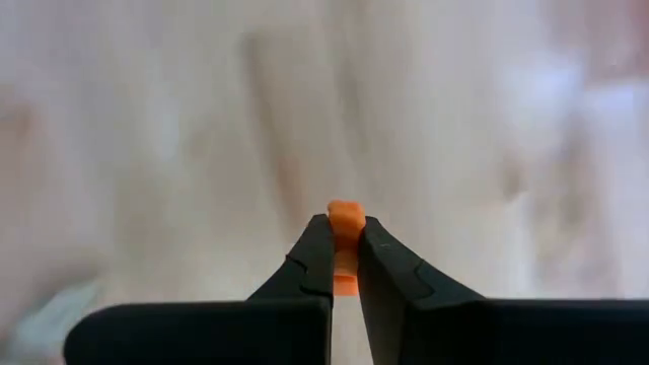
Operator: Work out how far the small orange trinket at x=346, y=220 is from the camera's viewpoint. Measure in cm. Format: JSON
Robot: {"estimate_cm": 9.8}
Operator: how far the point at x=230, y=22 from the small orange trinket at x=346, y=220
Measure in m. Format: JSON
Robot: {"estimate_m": 0.108}
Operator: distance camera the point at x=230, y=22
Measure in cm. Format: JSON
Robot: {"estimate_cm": 14.8}
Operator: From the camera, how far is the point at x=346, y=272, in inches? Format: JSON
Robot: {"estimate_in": 3.9}
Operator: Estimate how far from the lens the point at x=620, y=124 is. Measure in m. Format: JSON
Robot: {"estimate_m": 0.192}
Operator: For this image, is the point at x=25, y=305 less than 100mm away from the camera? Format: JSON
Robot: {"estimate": false}
